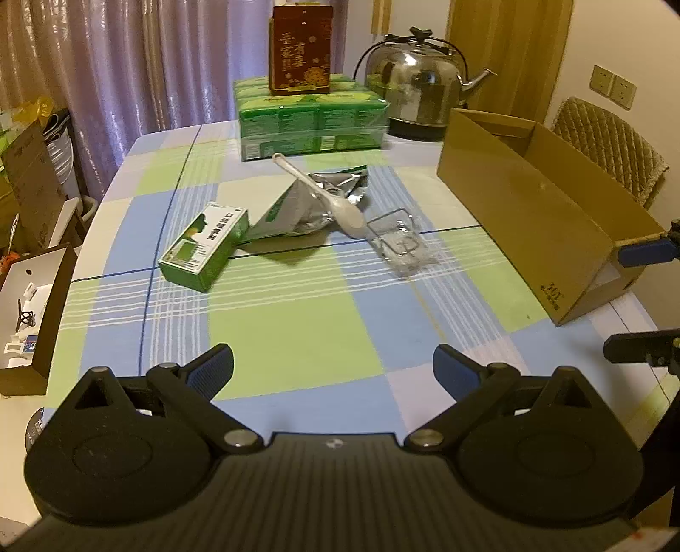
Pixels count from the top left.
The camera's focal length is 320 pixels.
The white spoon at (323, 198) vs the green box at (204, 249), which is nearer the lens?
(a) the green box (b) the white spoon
a
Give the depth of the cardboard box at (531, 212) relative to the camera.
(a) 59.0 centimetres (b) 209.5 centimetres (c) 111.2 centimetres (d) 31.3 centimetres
d
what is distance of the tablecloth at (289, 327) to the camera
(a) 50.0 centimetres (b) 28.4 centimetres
b
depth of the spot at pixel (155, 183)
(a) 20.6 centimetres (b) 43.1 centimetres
b
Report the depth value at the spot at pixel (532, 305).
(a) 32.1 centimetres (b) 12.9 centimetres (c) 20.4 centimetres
a
